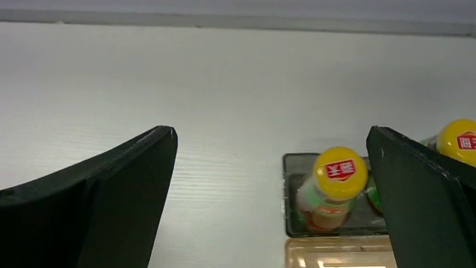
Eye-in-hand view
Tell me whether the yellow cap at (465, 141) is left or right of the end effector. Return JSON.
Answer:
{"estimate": "right"}
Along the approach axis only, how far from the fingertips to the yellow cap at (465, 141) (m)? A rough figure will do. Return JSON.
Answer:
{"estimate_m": 0.03}
